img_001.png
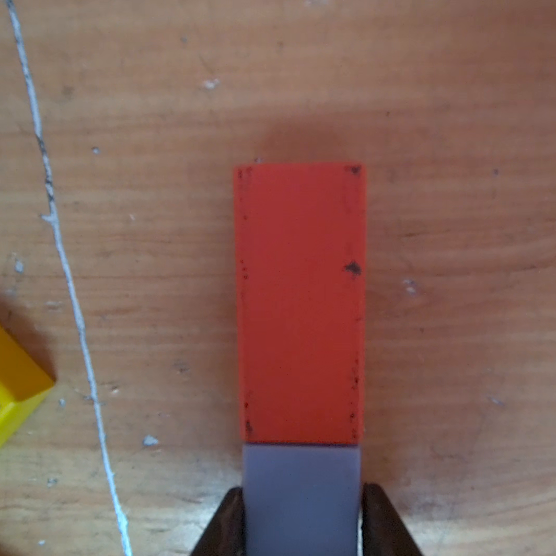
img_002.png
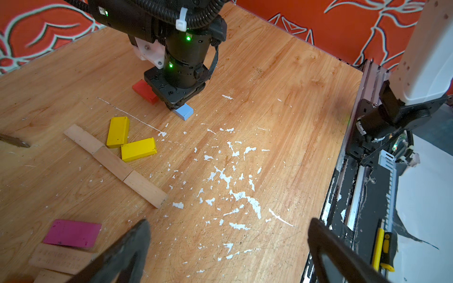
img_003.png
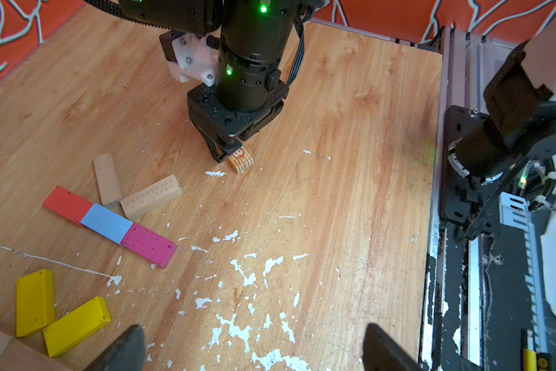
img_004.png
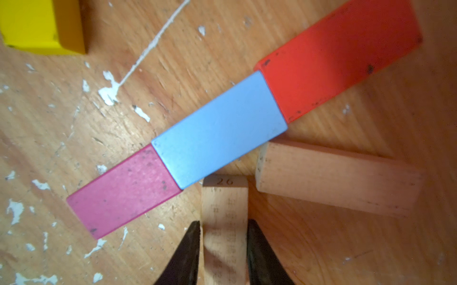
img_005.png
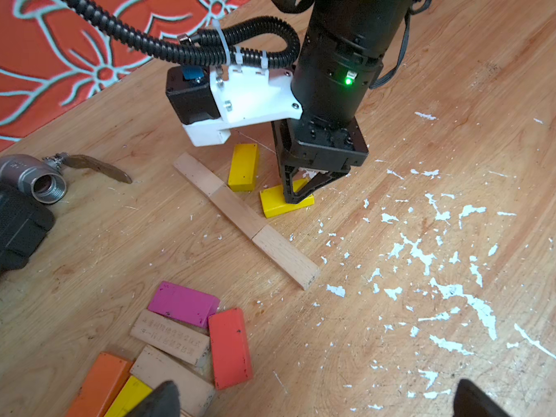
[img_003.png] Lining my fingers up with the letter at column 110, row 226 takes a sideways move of 17.6 centimeters to the left.
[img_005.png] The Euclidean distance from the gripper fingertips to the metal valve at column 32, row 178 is 40.6 centimeters.
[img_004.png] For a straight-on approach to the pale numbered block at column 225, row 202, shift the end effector 0.0 centimeters to the right and 2.4 centimeters up.
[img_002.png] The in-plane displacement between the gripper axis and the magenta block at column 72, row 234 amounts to 22.8 centimeters to the left and 13.6 centimeters down.
